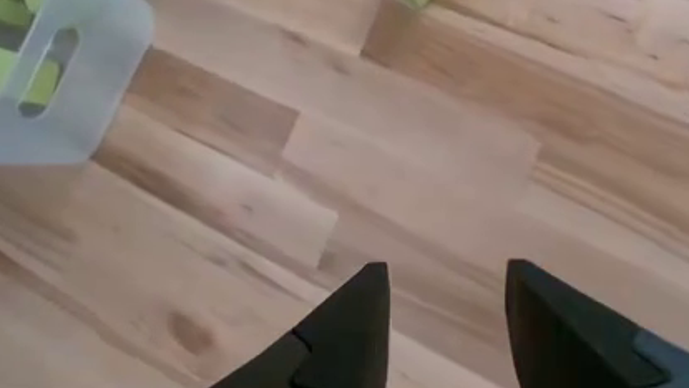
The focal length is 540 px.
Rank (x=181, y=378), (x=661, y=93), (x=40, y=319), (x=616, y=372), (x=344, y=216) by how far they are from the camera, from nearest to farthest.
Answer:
(x=616, y=372) → (x=661, y=93) → (x=344, y=216) → (x=181, y=378) → (x=40, y=319)

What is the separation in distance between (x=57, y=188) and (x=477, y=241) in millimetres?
291

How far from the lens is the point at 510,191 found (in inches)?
11.14

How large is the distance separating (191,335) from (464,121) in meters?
0.212

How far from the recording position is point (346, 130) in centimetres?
32.0

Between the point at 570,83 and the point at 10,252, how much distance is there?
389 millimetres

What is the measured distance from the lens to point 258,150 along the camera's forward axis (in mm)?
340

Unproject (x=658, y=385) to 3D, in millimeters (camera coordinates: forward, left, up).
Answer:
(57, -35, -22)

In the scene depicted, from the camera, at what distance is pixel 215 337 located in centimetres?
34.1

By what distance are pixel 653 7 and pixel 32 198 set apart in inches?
16.31

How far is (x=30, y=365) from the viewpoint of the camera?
390mm

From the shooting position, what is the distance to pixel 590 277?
265 millimetres

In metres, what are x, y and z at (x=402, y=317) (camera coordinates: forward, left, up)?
(0.300, -0.033, -0.069)

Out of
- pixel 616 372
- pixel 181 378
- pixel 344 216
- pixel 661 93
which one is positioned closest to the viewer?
pixel 616 372

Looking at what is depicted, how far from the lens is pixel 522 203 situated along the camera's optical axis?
28.0 centimetres

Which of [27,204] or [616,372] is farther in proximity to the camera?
[27,204]

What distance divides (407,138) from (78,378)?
0.270 m

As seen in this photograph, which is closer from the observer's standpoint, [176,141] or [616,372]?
[616,372]

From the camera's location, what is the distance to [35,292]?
0.394 m

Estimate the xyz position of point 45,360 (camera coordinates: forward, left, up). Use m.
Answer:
(0.386, 0.200, -0.113)

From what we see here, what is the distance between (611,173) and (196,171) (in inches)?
9.73

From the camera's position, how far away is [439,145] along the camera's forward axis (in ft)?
0.981

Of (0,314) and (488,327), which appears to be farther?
(0,314)
